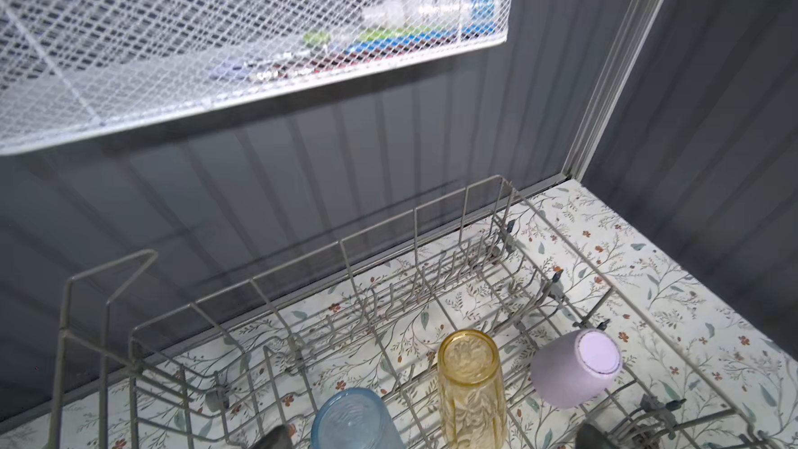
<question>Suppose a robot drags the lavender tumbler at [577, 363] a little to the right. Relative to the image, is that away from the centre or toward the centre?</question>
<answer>Away from the centre</answer>
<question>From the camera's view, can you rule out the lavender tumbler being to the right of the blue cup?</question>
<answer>No</answer>
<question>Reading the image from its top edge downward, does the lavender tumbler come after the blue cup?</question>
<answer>No</answer>
